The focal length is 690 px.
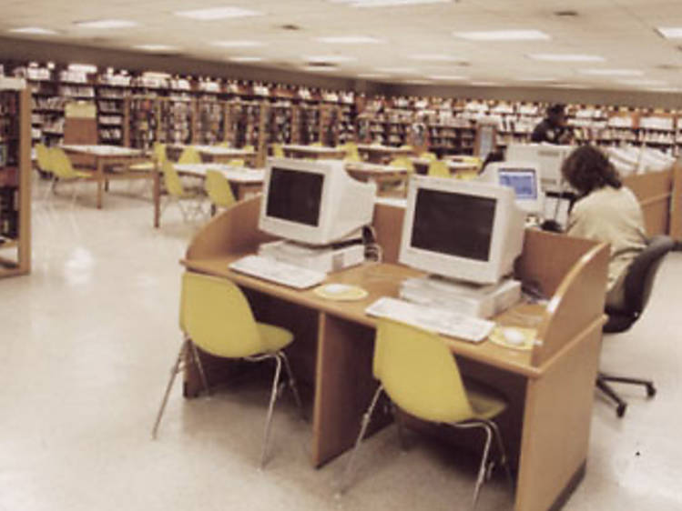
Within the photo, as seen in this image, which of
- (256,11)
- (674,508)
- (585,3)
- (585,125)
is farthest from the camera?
(585,125)

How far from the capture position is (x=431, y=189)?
2.90m

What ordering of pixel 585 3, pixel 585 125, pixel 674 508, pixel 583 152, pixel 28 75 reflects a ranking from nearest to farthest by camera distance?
pixel 674 508 → pixel 583 152 → pixel 585 3 → pixel 28 75 → pixel 585 125

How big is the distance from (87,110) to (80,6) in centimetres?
418

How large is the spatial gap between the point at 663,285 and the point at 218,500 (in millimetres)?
5279

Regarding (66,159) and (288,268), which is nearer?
(288,268)

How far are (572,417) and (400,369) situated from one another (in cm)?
74

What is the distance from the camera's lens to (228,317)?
279 cm

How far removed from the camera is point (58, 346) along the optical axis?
4.04 m

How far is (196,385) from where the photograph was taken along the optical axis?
11.5 ft

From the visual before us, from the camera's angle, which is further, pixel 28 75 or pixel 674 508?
pixel 28 75

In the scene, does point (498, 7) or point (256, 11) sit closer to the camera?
point (498, 7)

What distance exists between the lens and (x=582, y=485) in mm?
2846

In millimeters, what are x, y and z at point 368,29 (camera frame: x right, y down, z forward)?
(354, -2929, 8891)

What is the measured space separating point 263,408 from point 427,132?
14451mm

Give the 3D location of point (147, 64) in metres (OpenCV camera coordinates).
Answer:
(-4.27, -4.24, 15.18)

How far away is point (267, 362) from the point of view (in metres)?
3.93

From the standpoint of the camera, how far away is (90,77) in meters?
13.6

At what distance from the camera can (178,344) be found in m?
4.19

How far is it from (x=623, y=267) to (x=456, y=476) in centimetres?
159

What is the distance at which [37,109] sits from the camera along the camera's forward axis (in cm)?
1286

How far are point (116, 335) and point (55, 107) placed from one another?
10052 millimetres

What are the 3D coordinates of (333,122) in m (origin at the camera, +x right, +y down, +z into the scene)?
(-0.18, -3.29, 16.94)
